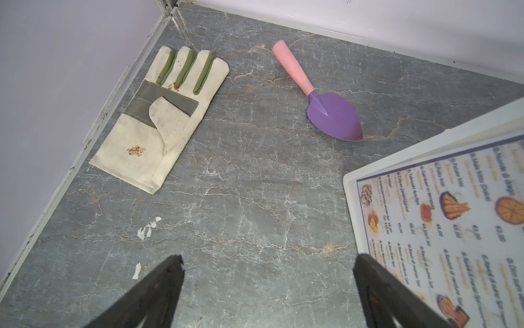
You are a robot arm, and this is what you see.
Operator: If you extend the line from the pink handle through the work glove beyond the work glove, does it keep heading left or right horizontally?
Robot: Left.
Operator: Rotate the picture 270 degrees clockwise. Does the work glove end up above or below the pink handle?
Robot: Below.
